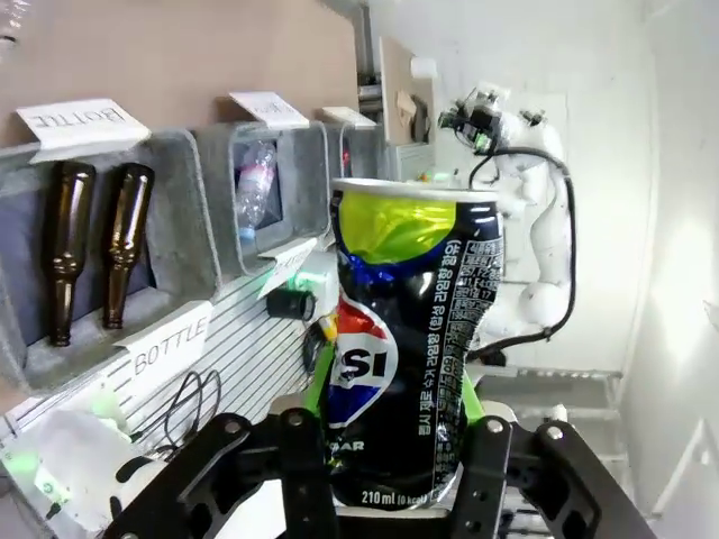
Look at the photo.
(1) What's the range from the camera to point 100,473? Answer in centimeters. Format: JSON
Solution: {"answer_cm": 41.0}
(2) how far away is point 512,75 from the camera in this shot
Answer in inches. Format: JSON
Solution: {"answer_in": 114.4}
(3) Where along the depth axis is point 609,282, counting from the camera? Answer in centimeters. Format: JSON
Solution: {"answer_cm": 317.5}
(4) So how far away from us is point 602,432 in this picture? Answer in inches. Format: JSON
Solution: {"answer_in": 118.6}
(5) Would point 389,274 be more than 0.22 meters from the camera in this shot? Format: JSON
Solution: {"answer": false}
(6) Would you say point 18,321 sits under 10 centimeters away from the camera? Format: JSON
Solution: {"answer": false}
